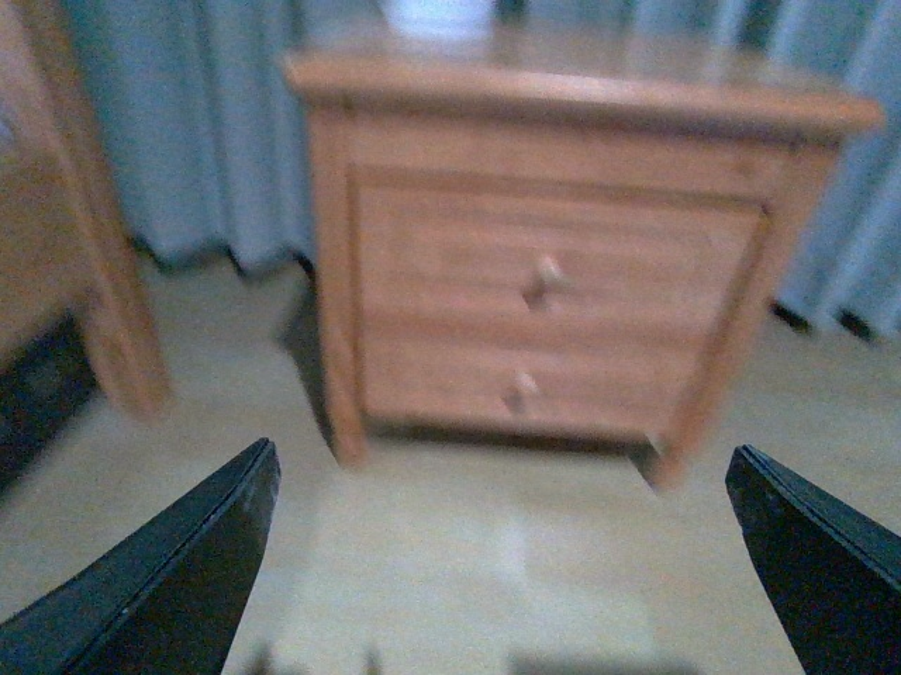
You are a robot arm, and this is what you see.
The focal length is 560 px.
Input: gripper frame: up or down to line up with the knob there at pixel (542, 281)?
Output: down
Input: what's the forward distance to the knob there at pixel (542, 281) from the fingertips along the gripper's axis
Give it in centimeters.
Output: 41.5
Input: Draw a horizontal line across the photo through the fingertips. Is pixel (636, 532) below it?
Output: yes
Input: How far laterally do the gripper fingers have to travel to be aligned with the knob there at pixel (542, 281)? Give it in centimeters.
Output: right by 8.0
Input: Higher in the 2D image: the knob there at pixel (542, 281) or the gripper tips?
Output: the knob there at pixel (542, 281)
